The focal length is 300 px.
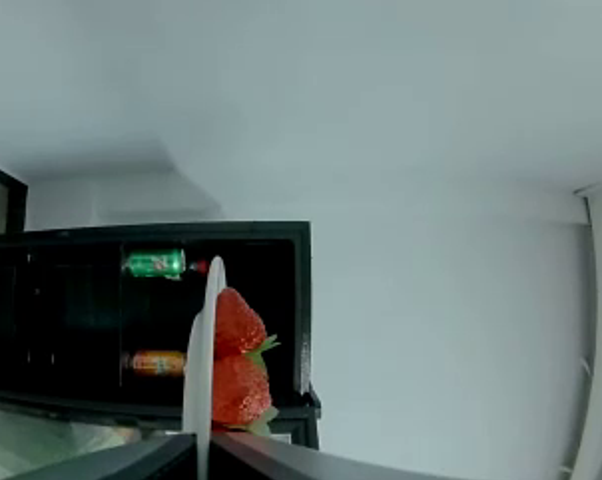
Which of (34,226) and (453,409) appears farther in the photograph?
(453,409)

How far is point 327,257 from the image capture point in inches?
43.30

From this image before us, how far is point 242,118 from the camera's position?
771mm

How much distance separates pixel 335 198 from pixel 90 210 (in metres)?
0.888

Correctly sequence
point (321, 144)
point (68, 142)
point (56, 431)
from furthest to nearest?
point (321, 144)
point (68, 142)
point (56, 431)

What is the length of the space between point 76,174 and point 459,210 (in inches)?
58.50

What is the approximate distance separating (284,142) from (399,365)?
0.881m

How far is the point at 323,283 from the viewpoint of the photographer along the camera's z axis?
1.082 meters

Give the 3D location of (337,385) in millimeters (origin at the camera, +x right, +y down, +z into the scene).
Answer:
(153, 509, 1038)

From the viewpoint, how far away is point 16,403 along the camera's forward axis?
352 millimetres

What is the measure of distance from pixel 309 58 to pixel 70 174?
860 millimetres

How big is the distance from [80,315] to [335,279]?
0.855 metres

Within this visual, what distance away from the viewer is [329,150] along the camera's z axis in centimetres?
99.1

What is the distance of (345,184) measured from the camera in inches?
45.58

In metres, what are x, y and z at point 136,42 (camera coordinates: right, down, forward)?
(-0.277, -0.390, 0.468)

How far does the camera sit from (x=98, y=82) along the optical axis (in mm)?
526

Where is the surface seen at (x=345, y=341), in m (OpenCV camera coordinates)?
(0.170, 0.354, 1.070)

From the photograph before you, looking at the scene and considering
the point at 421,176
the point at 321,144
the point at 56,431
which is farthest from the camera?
the point at 421,176

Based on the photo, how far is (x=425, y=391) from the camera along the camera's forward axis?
3.686 ft

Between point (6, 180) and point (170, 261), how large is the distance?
2.790ft

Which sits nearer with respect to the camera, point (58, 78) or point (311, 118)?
point (58, 78)

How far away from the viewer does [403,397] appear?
1.095 metres
